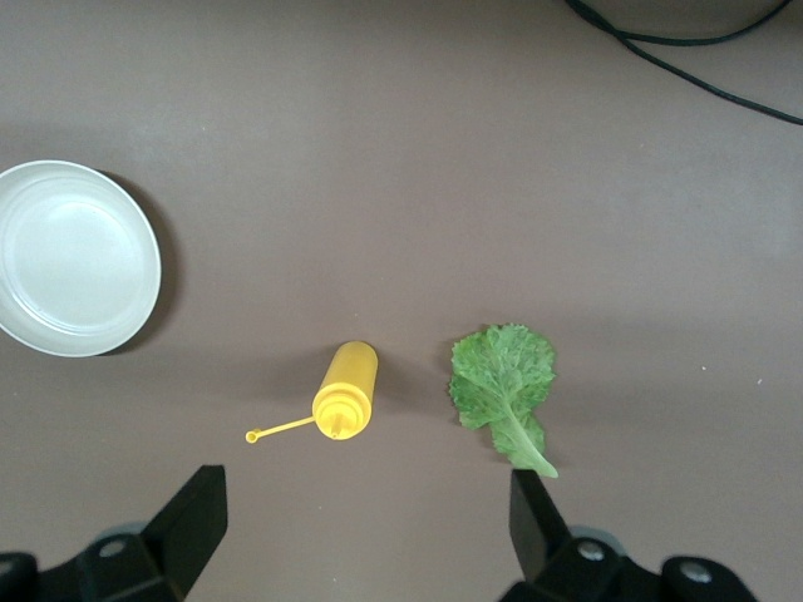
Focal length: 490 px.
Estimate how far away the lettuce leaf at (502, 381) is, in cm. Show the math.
True size ≈ 13.5 cm
Endpoints: (502, 326), (503, 453)
Size in pixels = √((503 - 502)² + (453 - 326)²) = 127 px
Depth = focal length · true size / size in pixels = 490 · 13.5 / 127 = 52.1 cm
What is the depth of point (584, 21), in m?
0.463
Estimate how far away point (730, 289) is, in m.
0.502
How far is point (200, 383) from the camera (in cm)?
53.2
